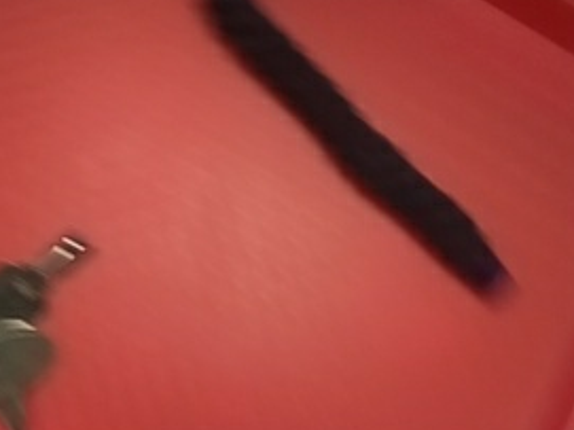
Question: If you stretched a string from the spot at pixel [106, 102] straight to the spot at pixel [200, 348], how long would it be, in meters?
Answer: 0.109

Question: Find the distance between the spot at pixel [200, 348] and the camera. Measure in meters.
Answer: 0.280

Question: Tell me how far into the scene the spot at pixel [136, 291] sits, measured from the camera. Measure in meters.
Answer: 0.281

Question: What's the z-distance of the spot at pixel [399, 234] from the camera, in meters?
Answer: 0.302

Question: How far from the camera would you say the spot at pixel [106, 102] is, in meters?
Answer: 0.294

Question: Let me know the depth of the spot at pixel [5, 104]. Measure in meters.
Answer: 0.287

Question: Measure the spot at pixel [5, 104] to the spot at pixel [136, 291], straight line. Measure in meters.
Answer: 0.094

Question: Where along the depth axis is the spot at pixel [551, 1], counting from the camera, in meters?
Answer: 0.327

